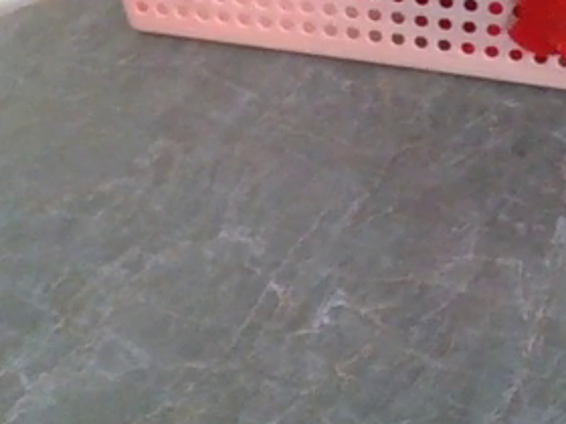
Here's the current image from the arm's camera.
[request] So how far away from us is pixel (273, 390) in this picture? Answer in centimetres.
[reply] 33.9 centimetres
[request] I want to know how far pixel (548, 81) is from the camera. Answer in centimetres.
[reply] 46.8 centimetres
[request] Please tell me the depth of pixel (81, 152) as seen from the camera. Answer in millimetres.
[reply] 468 millimetres
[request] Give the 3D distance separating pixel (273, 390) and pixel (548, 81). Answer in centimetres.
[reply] 26.0 centimetres
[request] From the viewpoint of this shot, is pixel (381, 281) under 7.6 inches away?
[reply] no
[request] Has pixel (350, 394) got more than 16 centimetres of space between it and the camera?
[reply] yes
